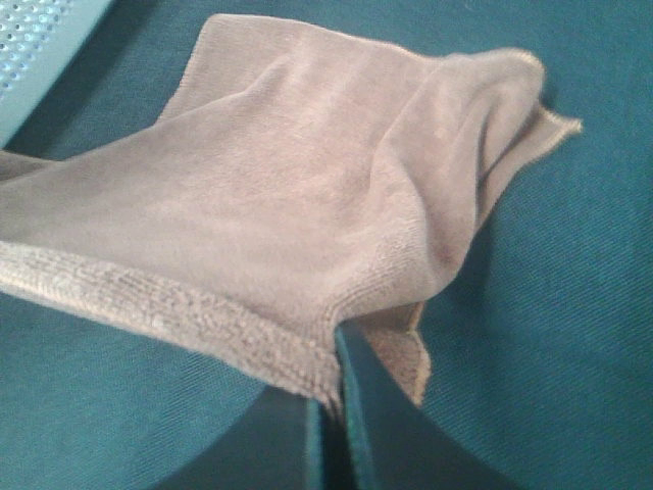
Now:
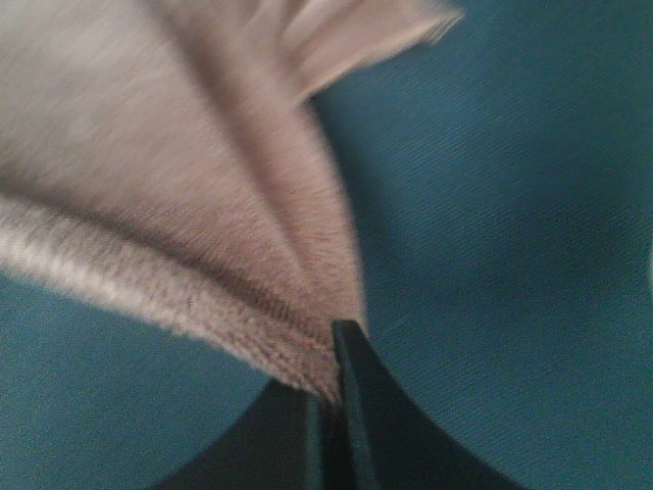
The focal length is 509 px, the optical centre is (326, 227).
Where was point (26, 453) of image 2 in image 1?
out of view
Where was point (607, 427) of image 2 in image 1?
out of view
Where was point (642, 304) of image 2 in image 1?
out of view
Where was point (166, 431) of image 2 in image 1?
out of view
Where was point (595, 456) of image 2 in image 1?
out of view
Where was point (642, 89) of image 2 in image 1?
out of view
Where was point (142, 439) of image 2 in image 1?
out of view
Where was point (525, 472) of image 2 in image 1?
out of view
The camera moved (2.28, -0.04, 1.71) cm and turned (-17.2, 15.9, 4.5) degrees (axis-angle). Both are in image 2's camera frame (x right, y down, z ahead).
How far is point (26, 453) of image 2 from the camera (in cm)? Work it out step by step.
In image 1: out of view, so can't triangulate
Depth ~ 23.7 cm
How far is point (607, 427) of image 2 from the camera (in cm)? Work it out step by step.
In image 1: out of view, so can't triangulate
Depth ~ 22.9 cm
